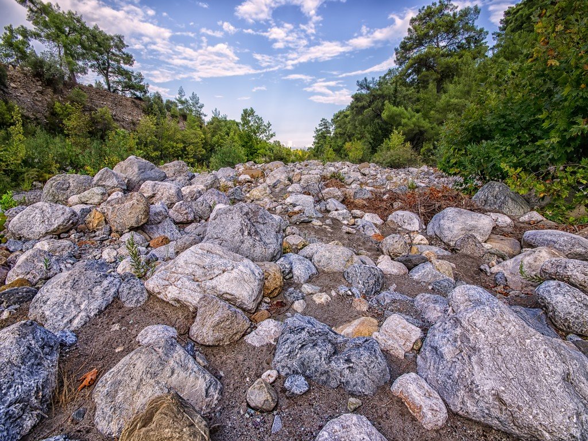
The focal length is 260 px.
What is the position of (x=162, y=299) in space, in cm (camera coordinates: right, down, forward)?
(-120, 72, 239)

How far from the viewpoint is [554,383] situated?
1408 millimetres

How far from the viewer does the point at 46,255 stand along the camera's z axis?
298cm

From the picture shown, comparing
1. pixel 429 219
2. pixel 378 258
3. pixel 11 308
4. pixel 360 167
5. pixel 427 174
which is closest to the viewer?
pixel 11 308

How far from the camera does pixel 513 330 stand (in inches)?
63.3

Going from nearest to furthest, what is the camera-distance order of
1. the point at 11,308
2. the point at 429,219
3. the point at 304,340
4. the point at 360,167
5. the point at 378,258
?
the point at 304,340 < the point at 11,308 < the point at 378,258 < the point at 429,219 < the point at 360,167

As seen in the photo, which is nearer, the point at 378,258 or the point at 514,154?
the point at 378,258

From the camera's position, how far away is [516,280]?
294 cm

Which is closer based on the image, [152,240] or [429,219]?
[152,240]

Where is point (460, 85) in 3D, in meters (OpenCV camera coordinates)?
(12.01, -9.77, 18.95)

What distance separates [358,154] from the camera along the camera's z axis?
57.0ft

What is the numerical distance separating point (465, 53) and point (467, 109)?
70.9 ft

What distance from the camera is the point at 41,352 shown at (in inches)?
64.9

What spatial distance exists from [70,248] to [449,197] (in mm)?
6514

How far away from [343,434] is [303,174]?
7762 millimetres

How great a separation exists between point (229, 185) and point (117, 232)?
396 centimetres

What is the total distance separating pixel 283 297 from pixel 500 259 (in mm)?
3065

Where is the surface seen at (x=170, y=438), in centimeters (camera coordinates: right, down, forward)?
(-55, 97, 116)

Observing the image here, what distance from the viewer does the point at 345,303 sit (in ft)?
8.67

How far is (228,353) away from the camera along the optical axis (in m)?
1.95

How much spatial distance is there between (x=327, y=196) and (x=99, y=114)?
23.0 metres

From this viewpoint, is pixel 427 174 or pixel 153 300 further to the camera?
pixel 427 174

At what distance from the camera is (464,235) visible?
4.02 meters
